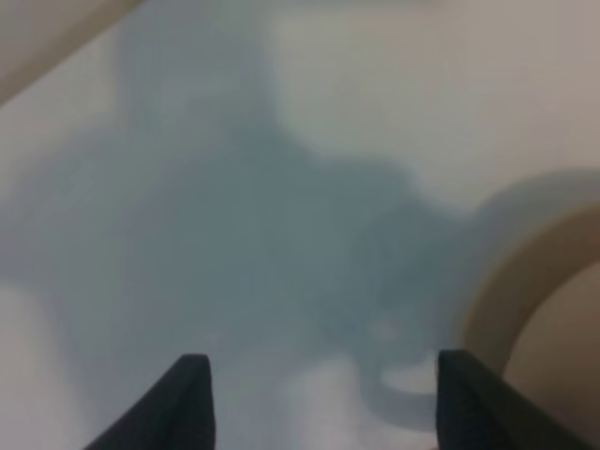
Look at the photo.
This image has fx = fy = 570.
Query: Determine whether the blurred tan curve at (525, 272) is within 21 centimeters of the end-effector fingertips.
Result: yes
